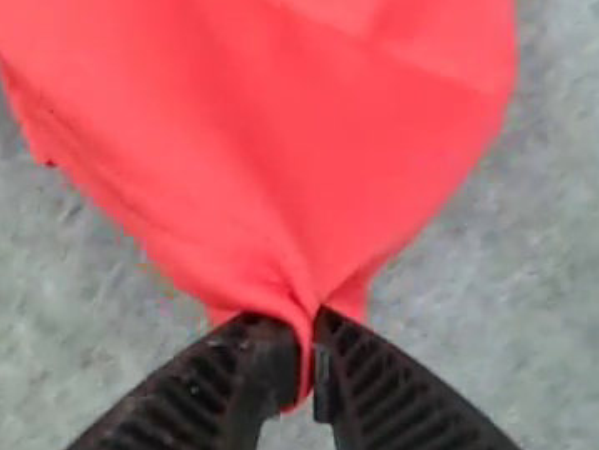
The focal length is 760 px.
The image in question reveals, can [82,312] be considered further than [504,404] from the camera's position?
No

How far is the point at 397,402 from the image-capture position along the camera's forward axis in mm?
108

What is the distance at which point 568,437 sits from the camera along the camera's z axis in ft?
1.099

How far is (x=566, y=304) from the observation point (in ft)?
1.046

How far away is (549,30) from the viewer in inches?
11.44

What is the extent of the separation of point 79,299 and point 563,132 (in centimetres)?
19.7

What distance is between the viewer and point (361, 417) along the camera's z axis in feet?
0.348

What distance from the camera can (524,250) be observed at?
12.16 inches

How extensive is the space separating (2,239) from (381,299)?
0.139m

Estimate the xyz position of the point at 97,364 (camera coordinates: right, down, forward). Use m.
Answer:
(-0.073, 0.051, 0.283)

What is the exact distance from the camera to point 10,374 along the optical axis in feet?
0.911

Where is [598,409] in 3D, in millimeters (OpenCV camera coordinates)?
(135, 83, 335)

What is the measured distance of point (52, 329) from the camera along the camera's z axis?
0.909ft

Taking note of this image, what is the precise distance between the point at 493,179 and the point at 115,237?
146 millimetres

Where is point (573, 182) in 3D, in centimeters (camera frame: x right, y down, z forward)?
(11.3, -1.8, 30.7)

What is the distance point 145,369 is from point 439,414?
0.200 m

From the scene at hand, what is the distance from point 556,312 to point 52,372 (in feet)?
0.665

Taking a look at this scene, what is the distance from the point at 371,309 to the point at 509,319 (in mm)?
62

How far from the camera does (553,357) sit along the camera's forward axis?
0.323m
